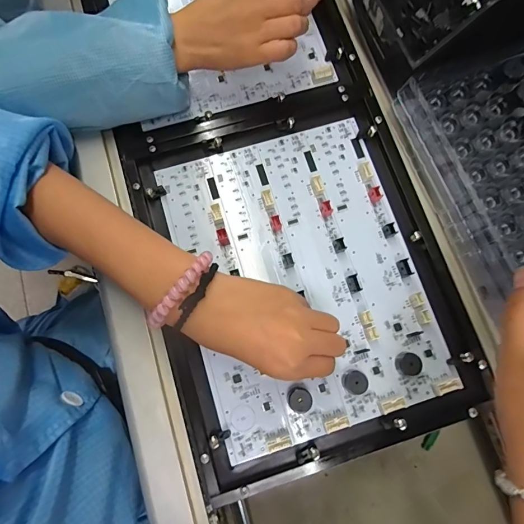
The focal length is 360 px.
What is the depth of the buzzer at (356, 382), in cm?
33.1
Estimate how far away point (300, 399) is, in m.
0.324
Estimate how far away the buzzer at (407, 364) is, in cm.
33.6
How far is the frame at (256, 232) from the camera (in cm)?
35.4
